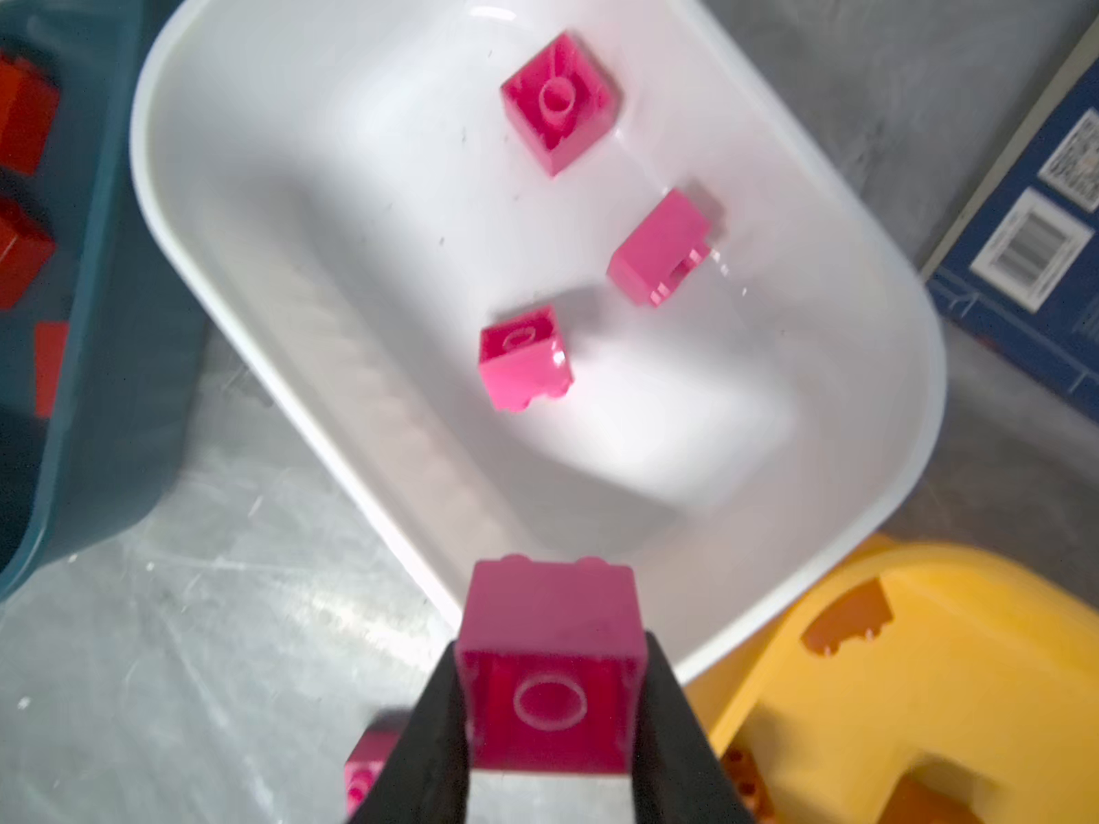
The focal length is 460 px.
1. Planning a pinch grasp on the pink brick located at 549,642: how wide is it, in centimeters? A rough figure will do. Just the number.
3
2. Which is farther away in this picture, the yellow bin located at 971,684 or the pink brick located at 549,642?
yellow bin
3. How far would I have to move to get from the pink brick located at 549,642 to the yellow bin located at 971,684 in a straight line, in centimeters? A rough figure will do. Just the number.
22
